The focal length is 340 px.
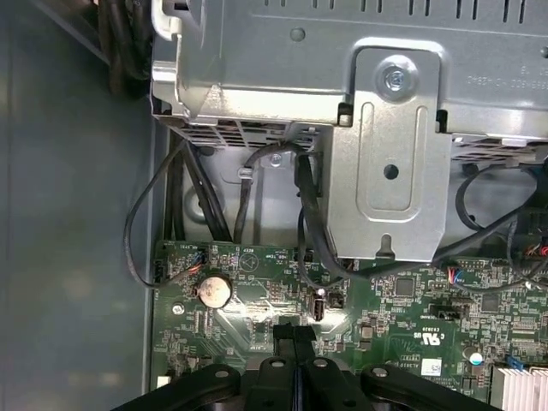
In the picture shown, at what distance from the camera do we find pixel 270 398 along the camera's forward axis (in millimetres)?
87

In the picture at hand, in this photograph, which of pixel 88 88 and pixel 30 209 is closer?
pixel 30 209

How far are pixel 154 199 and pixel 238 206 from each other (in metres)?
0.06

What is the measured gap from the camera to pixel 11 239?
96 mm

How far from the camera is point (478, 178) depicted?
0.776 feet

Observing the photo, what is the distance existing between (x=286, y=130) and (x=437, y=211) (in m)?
0.07

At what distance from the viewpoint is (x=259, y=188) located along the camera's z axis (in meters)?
0.23

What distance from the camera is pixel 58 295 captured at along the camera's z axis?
0.393 ft

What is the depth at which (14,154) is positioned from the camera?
0.316 ft

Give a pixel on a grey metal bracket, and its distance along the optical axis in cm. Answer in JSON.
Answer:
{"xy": [390, 128], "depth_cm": 13.6}

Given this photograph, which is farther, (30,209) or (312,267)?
(312,267)

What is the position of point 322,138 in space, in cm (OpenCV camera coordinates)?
(2.1, -3.2, 15.0)

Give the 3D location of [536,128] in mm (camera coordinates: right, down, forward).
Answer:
(110, -34, 140)

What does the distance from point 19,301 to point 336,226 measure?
0.11m

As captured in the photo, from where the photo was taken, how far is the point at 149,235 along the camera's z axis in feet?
0.70

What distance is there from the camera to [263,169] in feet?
0.77

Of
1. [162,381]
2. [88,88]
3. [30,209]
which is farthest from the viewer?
[162,381]

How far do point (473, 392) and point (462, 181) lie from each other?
145mm
